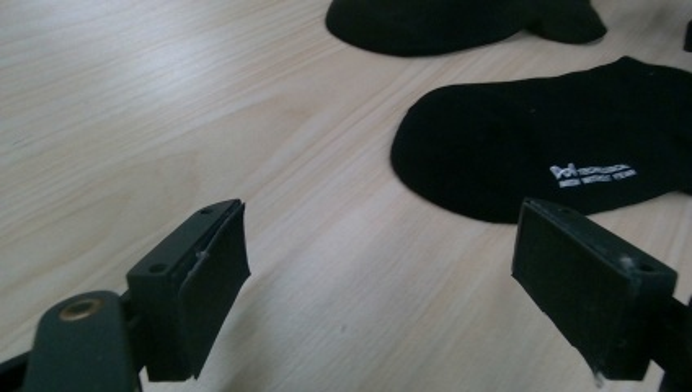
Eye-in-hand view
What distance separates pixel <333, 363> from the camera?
113mm
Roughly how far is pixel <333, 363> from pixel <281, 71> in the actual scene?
139mm
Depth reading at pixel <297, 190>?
145mm
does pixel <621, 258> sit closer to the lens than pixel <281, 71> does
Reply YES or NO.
YES
